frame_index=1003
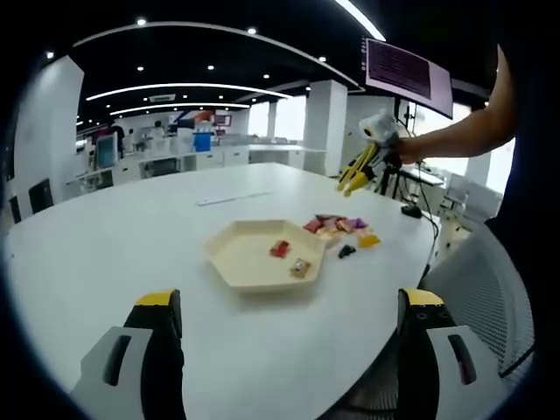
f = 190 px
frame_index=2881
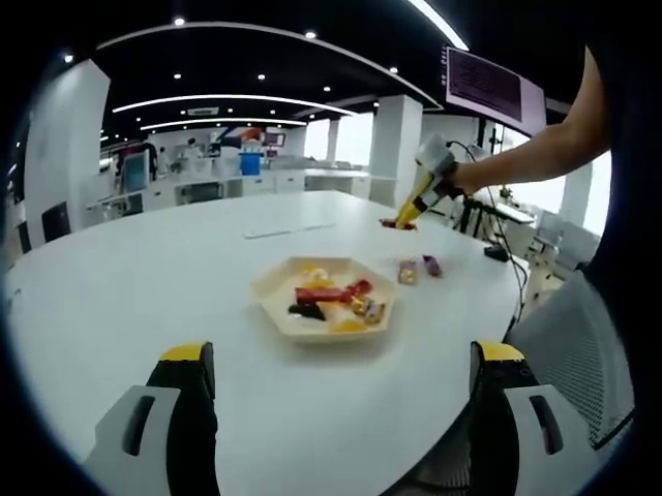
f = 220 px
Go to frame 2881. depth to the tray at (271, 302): 309 mm
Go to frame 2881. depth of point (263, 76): 3230 mm
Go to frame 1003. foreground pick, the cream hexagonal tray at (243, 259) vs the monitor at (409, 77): the cream hexagonal tray
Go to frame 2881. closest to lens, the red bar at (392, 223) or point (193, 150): the red bar at (392, 223)
